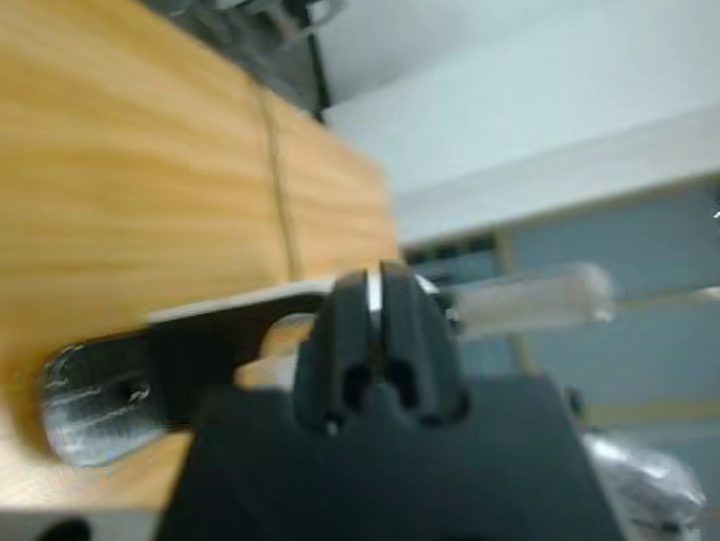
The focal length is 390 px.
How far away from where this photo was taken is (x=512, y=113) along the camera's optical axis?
2001 mm

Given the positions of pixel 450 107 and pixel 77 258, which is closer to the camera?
pixel 77 258

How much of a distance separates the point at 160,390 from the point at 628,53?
90.01 inches

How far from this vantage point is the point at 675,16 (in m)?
1.71

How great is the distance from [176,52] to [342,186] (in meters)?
0.42

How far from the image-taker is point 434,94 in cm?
214.0

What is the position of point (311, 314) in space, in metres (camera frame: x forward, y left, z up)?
(0.234, 0.030, -0.027)

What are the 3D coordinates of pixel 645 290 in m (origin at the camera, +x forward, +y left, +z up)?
(2.028, -1.520, -0.107)

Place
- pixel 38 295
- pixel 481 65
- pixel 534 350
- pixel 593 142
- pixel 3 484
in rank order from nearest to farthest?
pixel 3 484 < pixel 38 295 < pixel 593 142 < pixel 481 65 < pixel 534 350

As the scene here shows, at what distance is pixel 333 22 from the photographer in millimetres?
2335

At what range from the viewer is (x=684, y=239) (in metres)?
1.96

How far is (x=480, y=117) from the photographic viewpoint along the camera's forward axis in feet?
6.77

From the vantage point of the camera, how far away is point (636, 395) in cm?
204.0

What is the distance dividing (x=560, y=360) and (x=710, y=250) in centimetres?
90.9

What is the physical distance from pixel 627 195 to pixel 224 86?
2222 millimetres

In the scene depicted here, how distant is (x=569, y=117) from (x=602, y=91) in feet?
0.54

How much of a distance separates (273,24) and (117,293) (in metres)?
2.25

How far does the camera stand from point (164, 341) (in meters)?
0.29

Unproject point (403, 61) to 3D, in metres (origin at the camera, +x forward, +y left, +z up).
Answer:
(2.225, -0.240, 1.141)

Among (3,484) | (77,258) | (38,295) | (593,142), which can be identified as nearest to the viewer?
(3,484)

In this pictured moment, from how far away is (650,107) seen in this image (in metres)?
1.78

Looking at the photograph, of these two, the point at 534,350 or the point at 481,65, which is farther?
the point at 534,350

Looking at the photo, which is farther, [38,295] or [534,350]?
[534,350]
